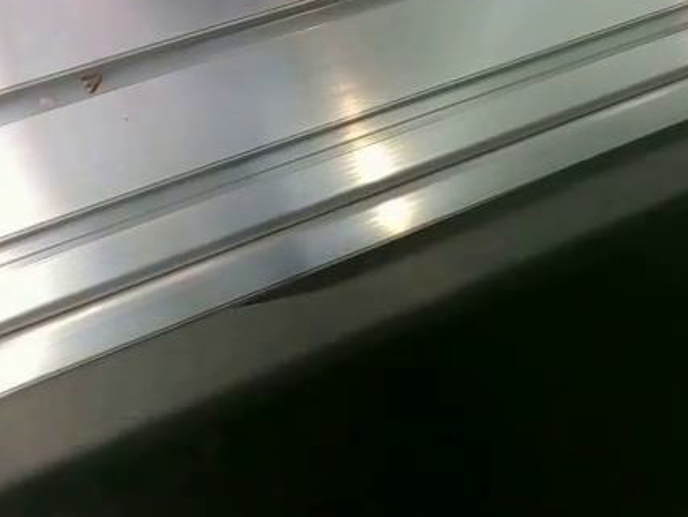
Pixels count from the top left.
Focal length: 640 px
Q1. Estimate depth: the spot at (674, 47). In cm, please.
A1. Around 24.5 centimetres.

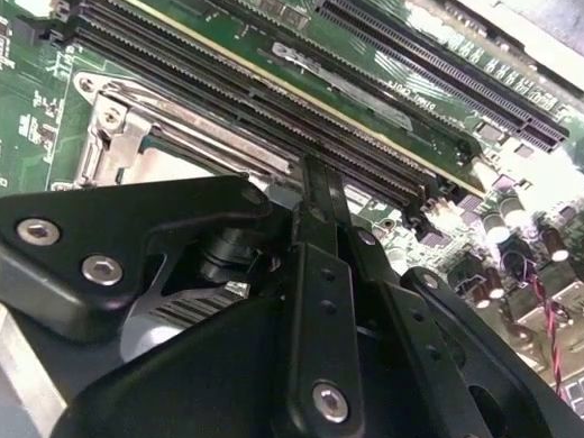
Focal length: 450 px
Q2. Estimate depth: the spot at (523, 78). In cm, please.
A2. Around 14.2 centimetres.

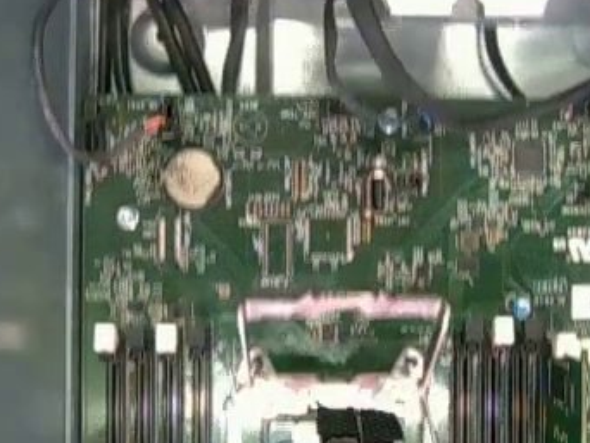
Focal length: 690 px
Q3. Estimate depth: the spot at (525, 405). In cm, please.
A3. Around 25.1 centimetres.

